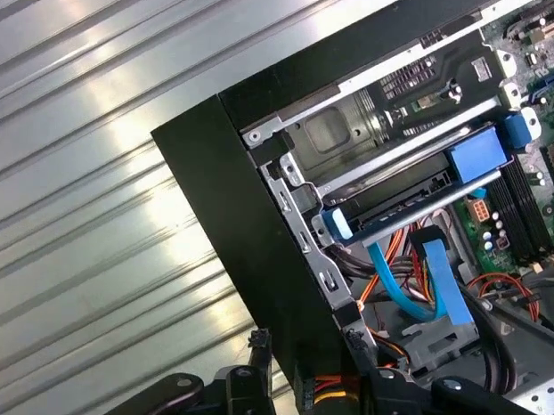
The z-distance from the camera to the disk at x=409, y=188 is 189 mm.
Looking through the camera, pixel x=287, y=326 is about 173 mm away.
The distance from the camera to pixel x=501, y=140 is 187 mm.
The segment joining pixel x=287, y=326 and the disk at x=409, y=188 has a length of 97 mm.
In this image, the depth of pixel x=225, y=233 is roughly 166 mm.
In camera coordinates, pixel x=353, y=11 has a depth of 325 mm.
